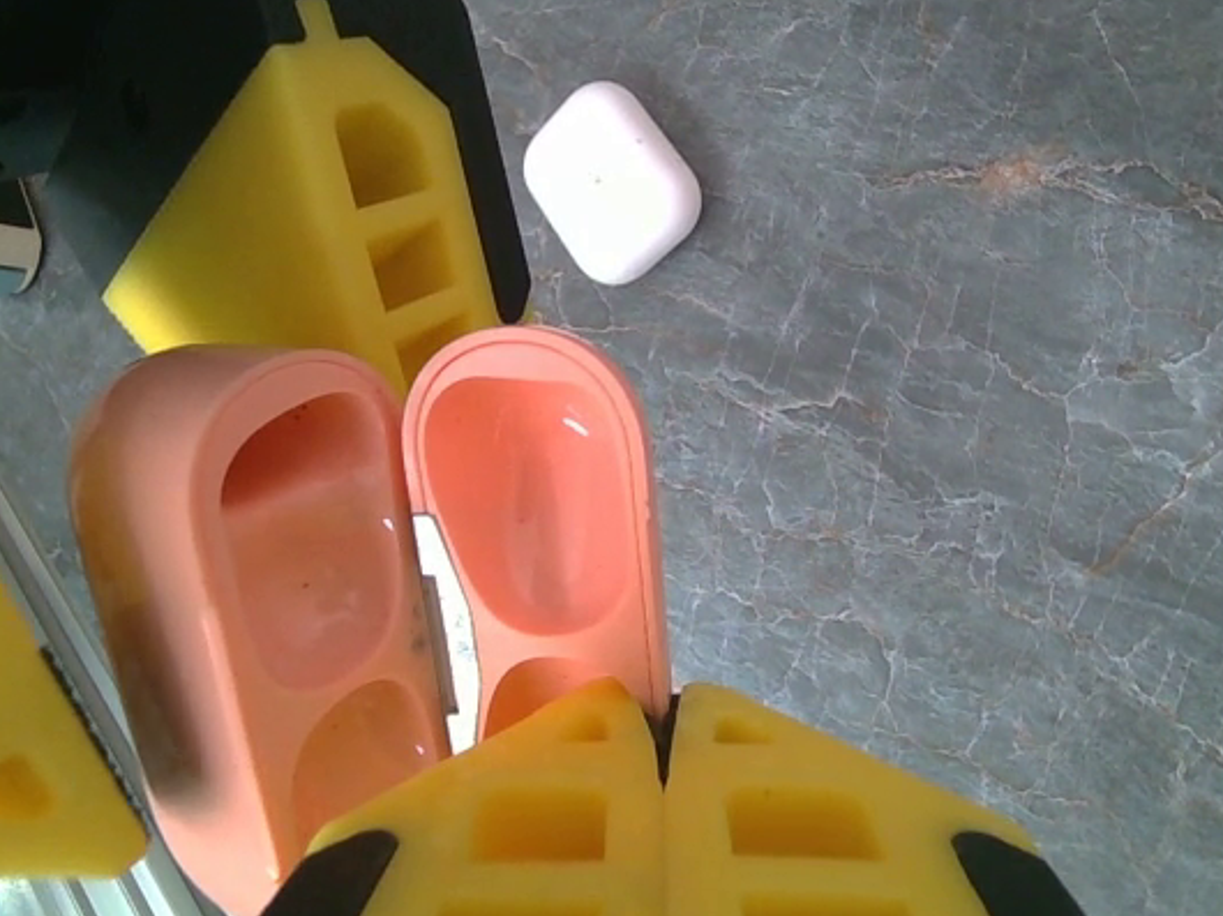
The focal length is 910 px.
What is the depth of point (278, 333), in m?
0.096
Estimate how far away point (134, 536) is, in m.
0.071
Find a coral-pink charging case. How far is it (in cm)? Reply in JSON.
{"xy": [250, 481], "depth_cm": 7.5}
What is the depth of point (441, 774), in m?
0.071
